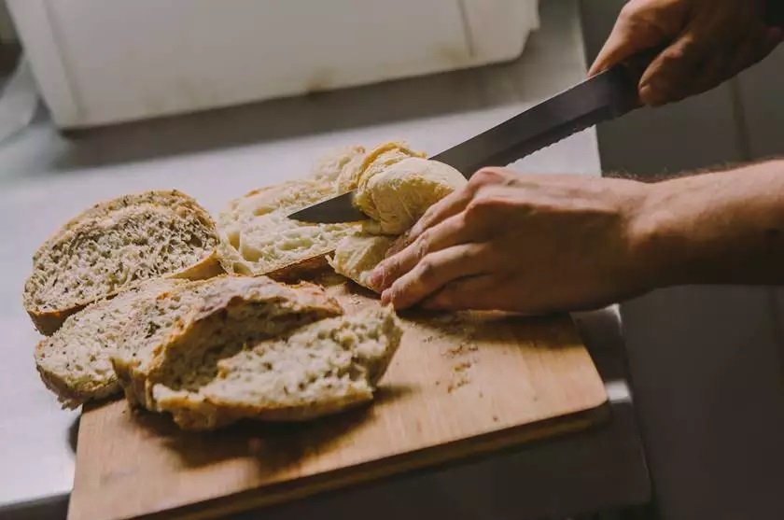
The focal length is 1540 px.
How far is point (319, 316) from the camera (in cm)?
76.8
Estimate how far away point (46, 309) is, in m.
0.850
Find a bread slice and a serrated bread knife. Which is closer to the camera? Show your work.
Bread slice: pixel (290, 373), depth ≈ 73.5 cm
Serrated bread knife: pixel (515, 134), depth ≈ 86.5 cm
Comparison: 73.5 < 86.5
Closer: bread slice
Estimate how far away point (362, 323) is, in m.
0.759
